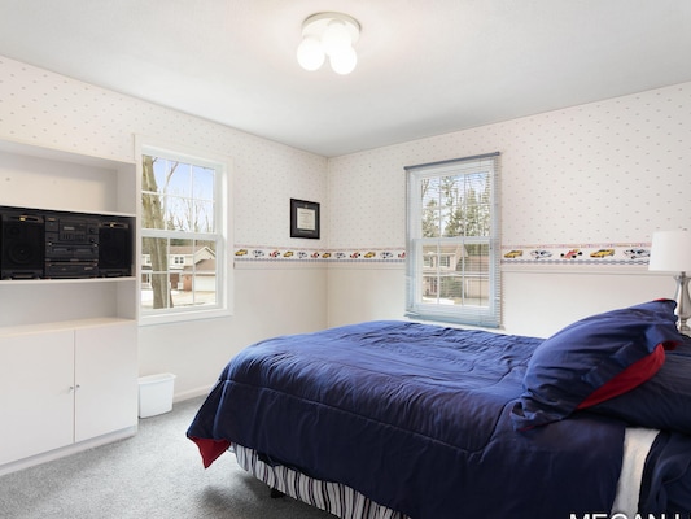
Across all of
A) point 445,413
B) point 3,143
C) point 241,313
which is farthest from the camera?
point 241,313

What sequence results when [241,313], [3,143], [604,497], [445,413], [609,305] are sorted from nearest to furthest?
1. [604,497]
2. [445,413]
3. [3,143]
4. [609,305]
5. [241,313]

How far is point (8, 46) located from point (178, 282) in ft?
6.46

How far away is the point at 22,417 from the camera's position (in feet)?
7.53

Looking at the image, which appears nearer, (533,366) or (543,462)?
(543,462)

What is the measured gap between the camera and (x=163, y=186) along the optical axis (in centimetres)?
357

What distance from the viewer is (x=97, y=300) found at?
2.98 metres

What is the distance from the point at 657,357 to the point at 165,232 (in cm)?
337

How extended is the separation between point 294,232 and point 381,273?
1.04 metres

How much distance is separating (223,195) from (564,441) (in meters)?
3.39

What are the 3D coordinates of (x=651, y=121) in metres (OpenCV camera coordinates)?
(2.18, -0.99, 3.11)

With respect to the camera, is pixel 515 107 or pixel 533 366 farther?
pixel 515 107

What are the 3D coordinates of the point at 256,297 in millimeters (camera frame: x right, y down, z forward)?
(-902, 385, 4168)

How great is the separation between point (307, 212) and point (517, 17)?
9.59ft

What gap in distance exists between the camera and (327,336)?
101 inches

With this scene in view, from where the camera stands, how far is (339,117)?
364 cm

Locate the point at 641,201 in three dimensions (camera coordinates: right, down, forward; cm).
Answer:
(215, -42, 316)

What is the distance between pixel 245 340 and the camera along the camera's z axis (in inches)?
160

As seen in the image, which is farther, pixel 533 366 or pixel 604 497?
pixel 533 366

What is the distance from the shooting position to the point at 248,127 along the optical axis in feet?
12.8

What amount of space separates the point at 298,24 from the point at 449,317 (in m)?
2.82

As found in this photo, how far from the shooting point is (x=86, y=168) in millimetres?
2948

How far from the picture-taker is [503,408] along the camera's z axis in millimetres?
1422
